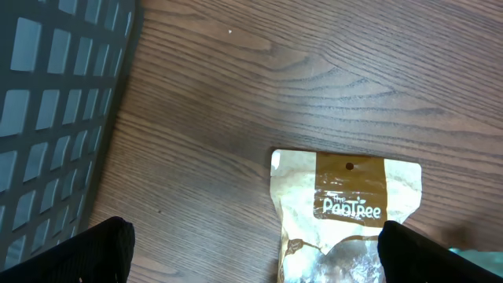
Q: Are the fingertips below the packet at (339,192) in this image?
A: Yes.
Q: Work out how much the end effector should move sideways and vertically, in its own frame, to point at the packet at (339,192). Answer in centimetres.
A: In the gripper frame, pointing the fingers straight at the packet at (339,192) calls for a shift of 8.4 centimetres to the right and 7.8 centimetres down.
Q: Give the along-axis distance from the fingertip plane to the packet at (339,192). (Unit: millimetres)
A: Roughly 126 millimetres ahead of the tips.
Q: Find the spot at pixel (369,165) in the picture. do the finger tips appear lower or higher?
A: In the picture, the finger tips appear lower than the spot at pixel (369,165).
